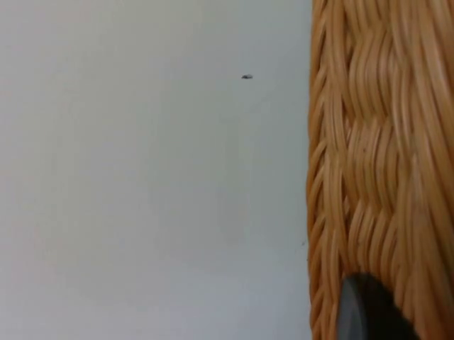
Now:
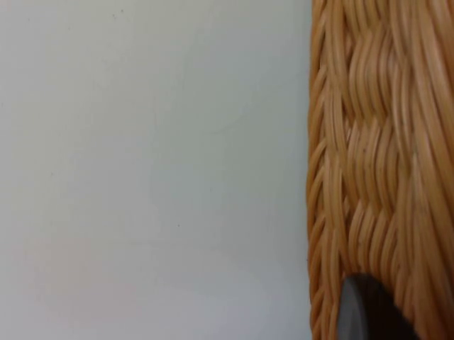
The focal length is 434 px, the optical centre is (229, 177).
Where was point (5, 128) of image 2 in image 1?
out of view
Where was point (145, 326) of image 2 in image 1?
out of view
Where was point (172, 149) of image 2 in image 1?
[47, 227]
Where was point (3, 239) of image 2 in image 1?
out of view
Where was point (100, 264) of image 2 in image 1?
out of view
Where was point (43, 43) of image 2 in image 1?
out of view
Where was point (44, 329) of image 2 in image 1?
out of view
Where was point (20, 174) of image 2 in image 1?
out of view
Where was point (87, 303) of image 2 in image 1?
out of view
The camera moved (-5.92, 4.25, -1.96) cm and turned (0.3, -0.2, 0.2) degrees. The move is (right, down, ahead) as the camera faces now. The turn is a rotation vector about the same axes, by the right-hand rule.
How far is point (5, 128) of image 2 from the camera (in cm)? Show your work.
Same point in image 1: out of view, so can't triangulate
Depth by eye ≈ 20.4 cm
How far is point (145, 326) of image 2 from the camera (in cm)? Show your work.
Same point in image 1: out of view, so can't triangulate
Depth by eye ≈ 23.7 cm
